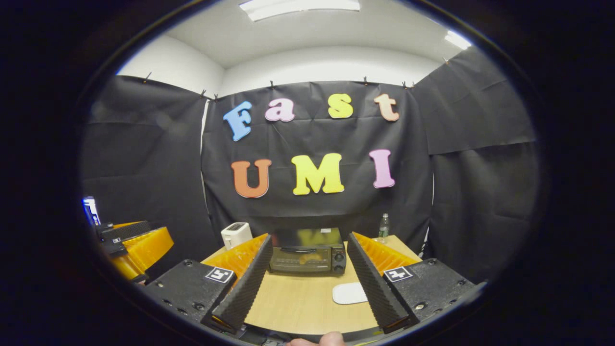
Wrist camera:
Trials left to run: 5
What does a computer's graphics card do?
It processes and produces the images that are shown on the screen.
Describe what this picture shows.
A fisheye view past two gripper jaws shows a wooden table with small appliances and a bottle, in front of black curtains with colourful letters on them.
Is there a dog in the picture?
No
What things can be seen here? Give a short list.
Colourful letters, black curtains, gripper jaws, toaster oven, white appliance, bottle, table
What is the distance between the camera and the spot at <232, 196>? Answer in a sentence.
The distance between the lens and the spot at <232, 196> is 104.2 cm.
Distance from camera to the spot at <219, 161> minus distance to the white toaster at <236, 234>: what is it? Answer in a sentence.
In this image, the spot at <219, 161> is behind the white toaster at <236, 234> by roughly 26.6 cm.
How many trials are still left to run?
5 trials
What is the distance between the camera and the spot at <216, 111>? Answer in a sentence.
Along the camera's viewing axis, the spot at <216, 111> is 98.7 cm out.
